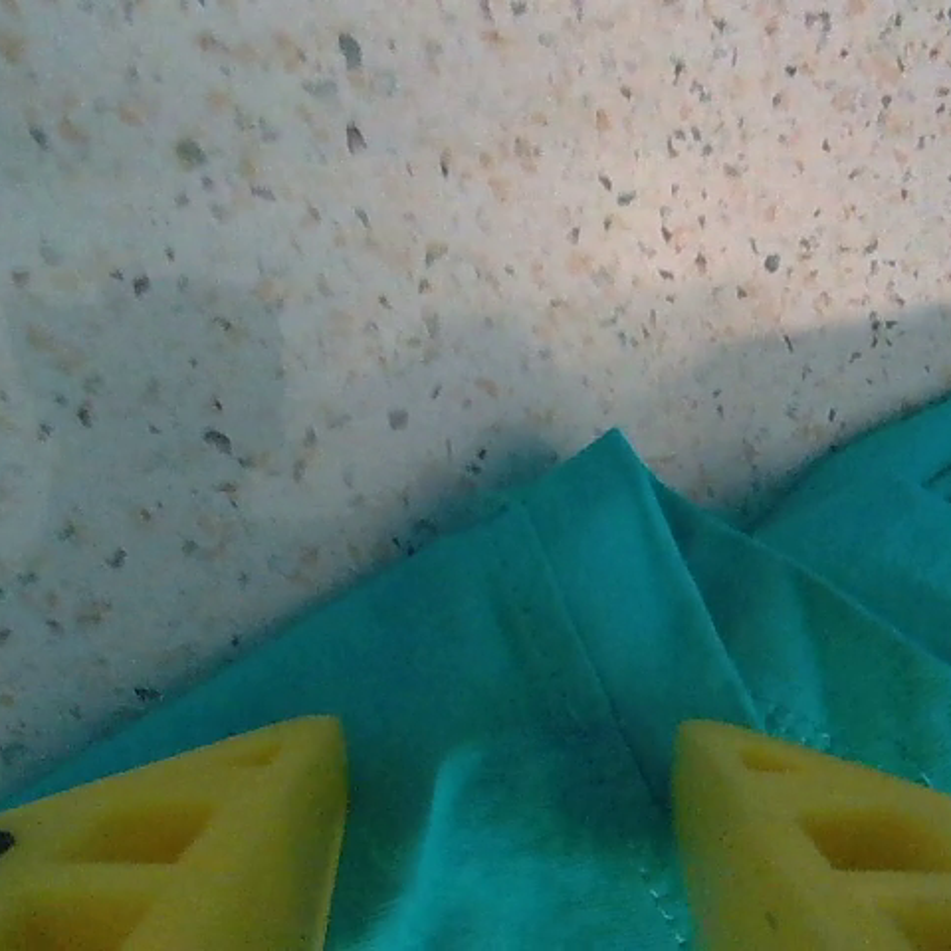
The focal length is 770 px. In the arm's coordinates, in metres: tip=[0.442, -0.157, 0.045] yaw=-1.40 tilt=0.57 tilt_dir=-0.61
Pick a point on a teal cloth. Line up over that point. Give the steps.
Teal cloth: at (918, 619)
Spot straight below the gripper: (506, 756)
Gap right in the image ≈ 0.057 m
Gap up in the image ≈ 0.013 m
Image right, in the arm's axes = (cos(yaw), sin(yaw)) = (cos(-1.40), sin(-1.40)) = (0.170, -0.985)
Image up, in the arm's axes = (-sin(yaw), cos(yaw)) = (0.985, 0.170)
Move = gap right × image right + gap up × image up = 0.057 × (0.170, -0.985) + 0.013 × (0.985, 0.170) = (0.022, -0.054) m
Goal = tip + move = (0.442, -0.157) + (0.022, -0.054) = (0.464, -0.211) m
Length of the move = √(0.022² + (-0.054)²) = 0.058 m
Lined up before moving (within 0.02 m)? 0.058 ≥ 0.02, so no
